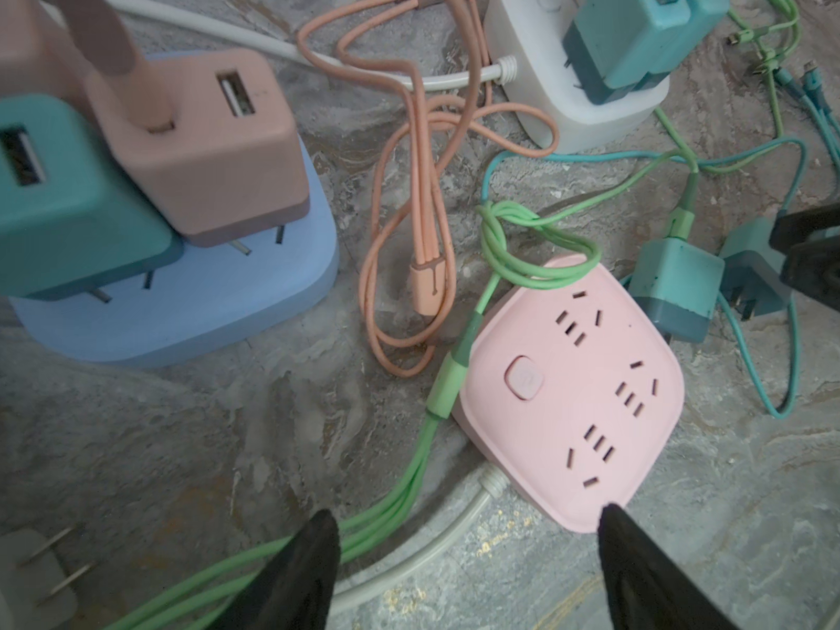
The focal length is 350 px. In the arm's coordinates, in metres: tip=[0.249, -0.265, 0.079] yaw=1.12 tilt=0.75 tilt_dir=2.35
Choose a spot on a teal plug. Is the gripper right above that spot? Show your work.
Teal plug: at (70, 230)
Where the gripper would land: (419, 480)
Offset right in the image ≈ -0.093 m
Offset up in the image ≈ 0.066 m
Image right, in the arm's axes = (cos(yaw), sin(yaw)) = (cos(1.12), sin(1.12)) = (0.436, 0.900)
Image up, in the arm's axes = (-sin(yaw), cos(yaw)) = (-0.900, 0.436)
Move = offset right × image right + offset up × image up = -0.093 × (0.436, 0.900) + 0.066 × (-0.900, 0.436) = (-0.100, -0.055) m
Goal = tip + move = (0.249, -0.265) + (-0.100, -0.055) = (0.149, -0.320) m
Distance to move = √((-0.100)² + (-0.055)²) = 0.114 m
Lined up (within 0.02 m)? 0.114 ≥ 0.02, so no
